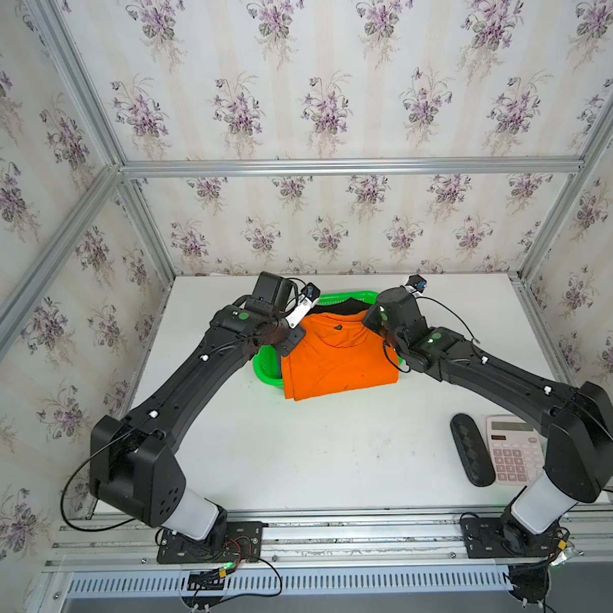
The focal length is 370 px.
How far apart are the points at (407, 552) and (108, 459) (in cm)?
60.0
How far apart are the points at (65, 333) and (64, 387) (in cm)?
11.5
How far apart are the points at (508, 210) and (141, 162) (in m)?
1.02
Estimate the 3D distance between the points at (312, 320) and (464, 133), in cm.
60.5
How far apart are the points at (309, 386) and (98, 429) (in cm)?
48.8
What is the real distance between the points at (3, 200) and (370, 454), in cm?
87.4
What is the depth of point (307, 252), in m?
1.21
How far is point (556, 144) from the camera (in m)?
0.95
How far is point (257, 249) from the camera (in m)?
1.20
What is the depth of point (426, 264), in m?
1.25
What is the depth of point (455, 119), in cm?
91.5
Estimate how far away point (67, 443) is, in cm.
80.6
